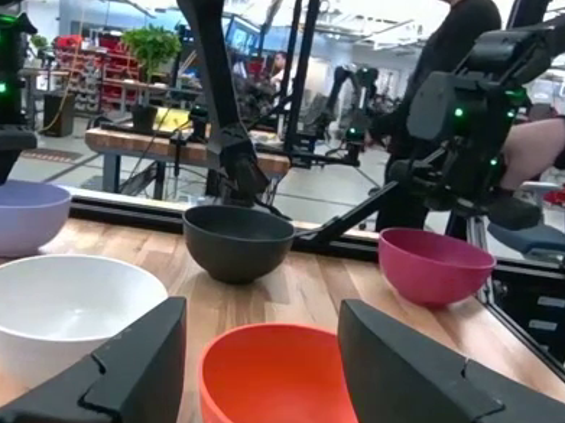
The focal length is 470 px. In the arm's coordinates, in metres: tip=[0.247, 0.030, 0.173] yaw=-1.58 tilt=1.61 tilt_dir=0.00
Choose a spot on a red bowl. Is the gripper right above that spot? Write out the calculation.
Red bowl: pixel (285, 402)
Spot straight below the gripper: below the picture
Error right in the picture: about 0.058 m
Error up in the picture: about 0.219 m
Picture right, in the arm's axes = (cos(yaw), sin(yaw)) = (cos(-1.58), sin(-1.58)) = (-0.009, -1.000)
Picture up, in the arm's axes = (-sin(yaw), cos(yaw)) = (1.000, -0.009)
Move = error right * picture right + error up * picture up = 0.058 * (-0.009, -1.000) + 0.219 * (1.000, -0.009) = (0.218, -0.060) m
Target = tip + move = (0.247, 0.030) + (0.218, -0.060) = (0.465, -0.030) m
Length of the move = sqrt(0.218^2 + (-0.060)^2) = 0.226 m
Lined up (within 0.02 m)? 0.226 >= 0.02, so no
